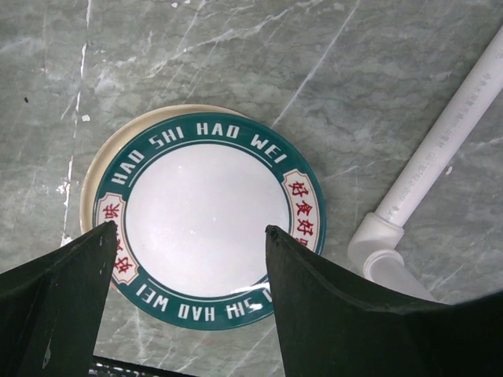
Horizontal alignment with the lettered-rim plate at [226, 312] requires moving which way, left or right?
right
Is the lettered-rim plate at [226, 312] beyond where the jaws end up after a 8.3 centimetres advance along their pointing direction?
no
